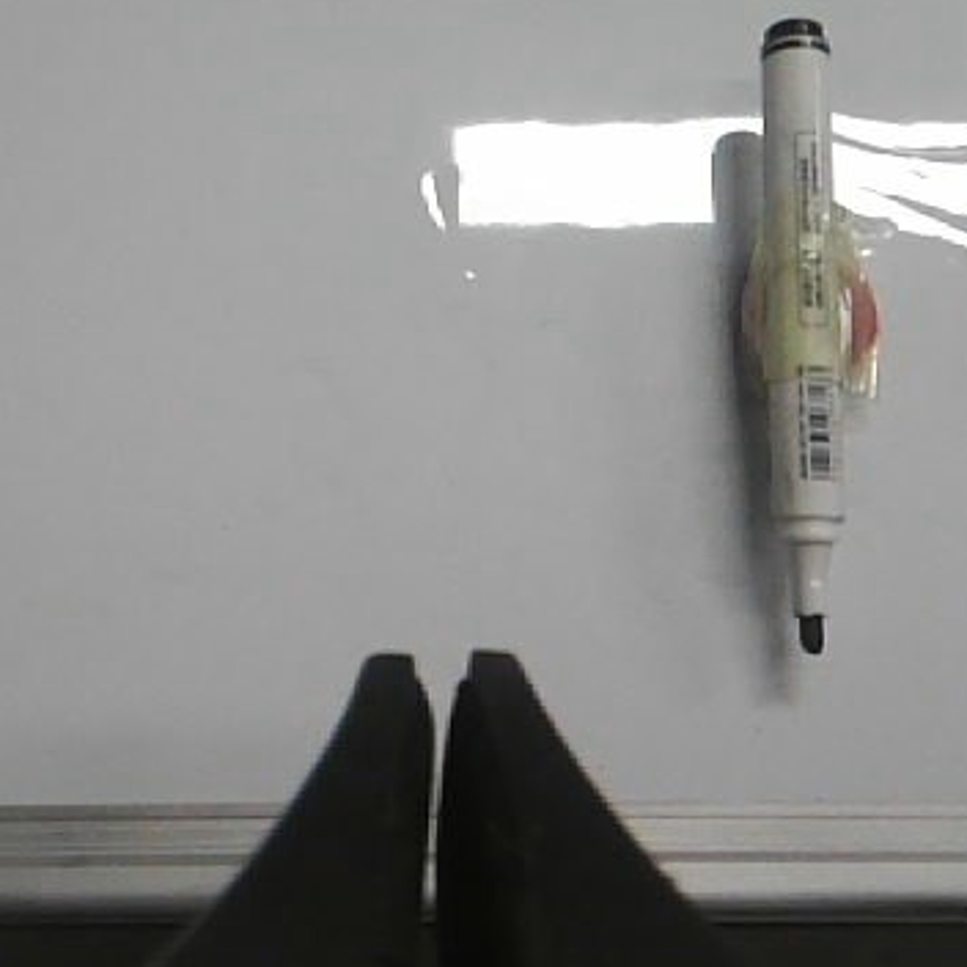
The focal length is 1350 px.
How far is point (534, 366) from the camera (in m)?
0.31
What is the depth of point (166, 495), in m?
0.30
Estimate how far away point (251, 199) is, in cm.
32.1
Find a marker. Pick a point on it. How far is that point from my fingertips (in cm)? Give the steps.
Where the fingertips would meet: at (434, 750), depth ≈ 11.6 cm
Marker: at (800, 267), depth ≈ 29.2 cm
Forward = object depth − fingertip depth = 29.2 − 11.6 = 17.6 cm
Right of the fingertips ≈ 7.8 cm
Down from the fingertips ≈ -5.4 cm
Distance = √(forward² + right² + down²) = √(17.6² + 7.8² + (-5.4)²) = 20.0 cm
